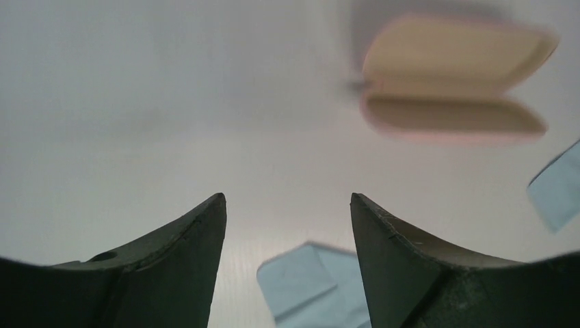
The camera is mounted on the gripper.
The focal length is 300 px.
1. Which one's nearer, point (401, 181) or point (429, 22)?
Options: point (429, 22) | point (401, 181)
point (429, 22)
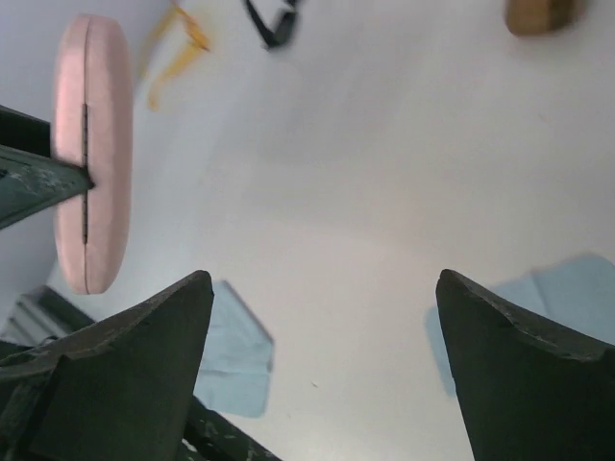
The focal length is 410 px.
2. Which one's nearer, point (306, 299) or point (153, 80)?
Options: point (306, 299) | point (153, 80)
point (306, 299)
